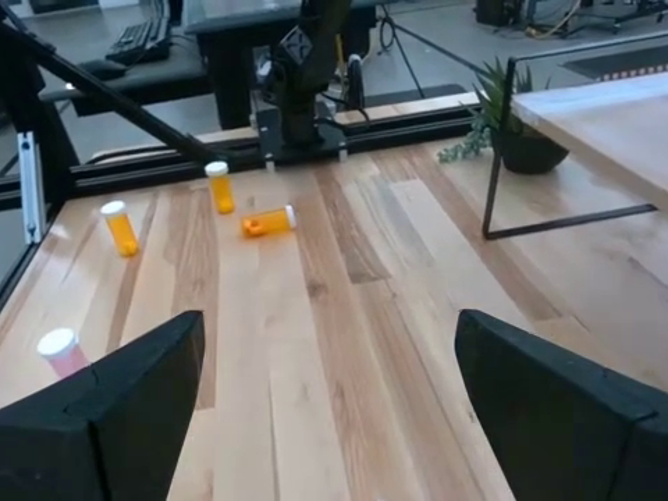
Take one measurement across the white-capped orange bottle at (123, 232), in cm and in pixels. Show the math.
True size ≈ 6.8 cm
Opposite edges: (110, 202), (133, 255)
Apparent size = sqrt((133 - 110)^2 + (255 - 202)^2) = 58 px
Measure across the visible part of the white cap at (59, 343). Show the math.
True size ≈ 2.9 cm
Opposite edges: (38, 343), (77, 343)
Apparent size = 77 - 38 = 39 px
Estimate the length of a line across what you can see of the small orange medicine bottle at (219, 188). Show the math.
True size ≈ 6.8 cm
Opposite edges: (215, 161), (224, 213)
Apparent size = sqrt((224 - 215)^2 + (213 - 161)^2) = 53 px
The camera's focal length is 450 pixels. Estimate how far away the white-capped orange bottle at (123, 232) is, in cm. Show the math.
Depth = focal length * true size / apparent size = 450 * 6.8 / 58 = 52.8 cm
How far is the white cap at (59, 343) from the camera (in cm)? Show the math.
Depth = focal length * true size / apparent size = 450 * 2.9 / 39 = 33.5 cm
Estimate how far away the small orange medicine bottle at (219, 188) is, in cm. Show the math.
Depth = focal length * true size / apparent size = 450 * 6.8 / 53 = 57.7 cm
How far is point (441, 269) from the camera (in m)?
0.440
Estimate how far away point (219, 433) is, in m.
0.324
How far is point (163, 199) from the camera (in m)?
0.639
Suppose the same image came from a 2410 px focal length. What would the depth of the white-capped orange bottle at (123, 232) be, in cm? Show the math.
Depth = focal length * true size / apparent size = 2410 * 6.8 / 58 = 282.6 cm
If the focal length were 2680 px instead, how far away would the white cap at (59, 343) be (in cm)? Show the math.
Depth = focal length * true size / apparent size = 2680 * 2.9 / 39 = 199.3 cm
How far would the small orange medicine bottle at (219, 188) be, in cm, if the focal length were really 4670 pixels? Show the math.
Depth = focal length * true size / apparent size = 4670 * 6.8 / 53 = 599.2 cm
